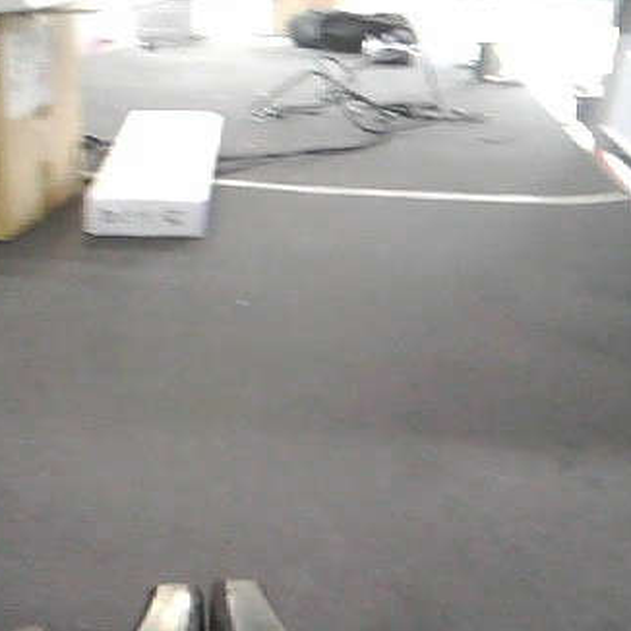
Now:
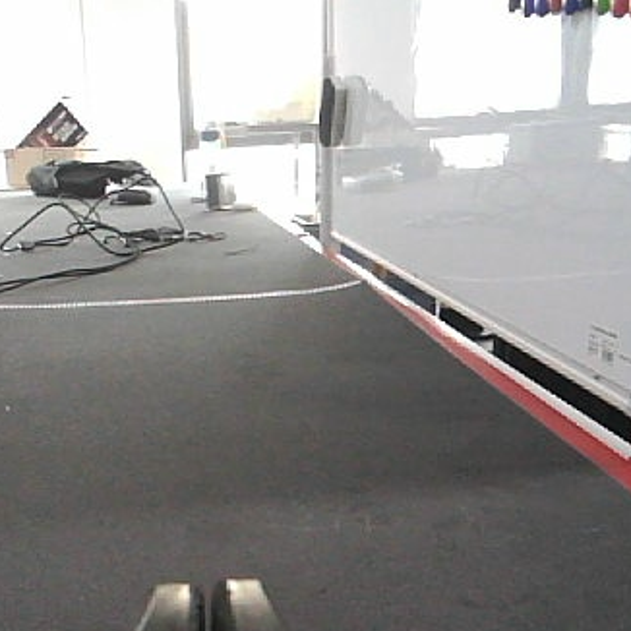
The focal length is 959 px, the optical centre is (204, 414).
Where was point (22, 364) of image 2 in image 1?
[261, 255]
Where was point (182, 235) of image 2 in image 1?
[440, 112]
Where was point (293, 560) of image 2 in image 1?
[493, 511]
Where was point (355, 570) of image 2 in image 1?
[553, 532]
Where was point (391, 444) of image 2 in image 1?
[620, 399]
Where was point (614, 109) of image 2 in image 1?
out of view
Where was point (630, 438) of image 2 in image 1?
out of view
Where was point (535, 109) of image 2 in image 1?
out of view
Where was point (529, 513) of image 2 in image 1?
out of view
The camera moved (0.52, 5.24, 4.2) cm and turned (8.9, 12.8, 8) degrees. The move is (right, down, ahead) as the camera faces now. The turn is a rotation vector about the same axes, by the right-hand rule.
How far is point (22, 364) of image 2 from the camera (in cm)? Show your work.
Same point in image 1: (261, 255)
Lens distortion: small
Corrected for the turn = (261, 255) rotated by (-8.9, -12.8, -8) degrees = (34, 413)
Disparity in y = 413 - 364 = 49 px
Pixels from centre = 413 - 414 = -1 px
Depth = (focal length * move down - pixels from centre * move ahead) / disparity = (959 * 5.24 - (-1) * 4.2) / 49 = (5025.16 - (-4.2)) / 49 = 5029.36 / 49 = 102.6 cm
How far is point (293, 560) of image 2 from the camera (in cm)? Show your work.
Same point in image 1: (493, 511)
Lens distortion: small
Corrected for the turn = (493, 511) rotated by (-8.9, -12.8, -8) degrees = (296, 632)
Disparity in y = 632 - 560 = 72 px
Pixels from centre = 632 - 414 = 218 px
Depth = (focal length * move down - pixels from centre * move ahead) / disparity = (959 * 5.24 - 218 * 4.2) / 72 = (5025.16 - 915.6) / 72 = 4109.56 / 72 = 57.1 cm
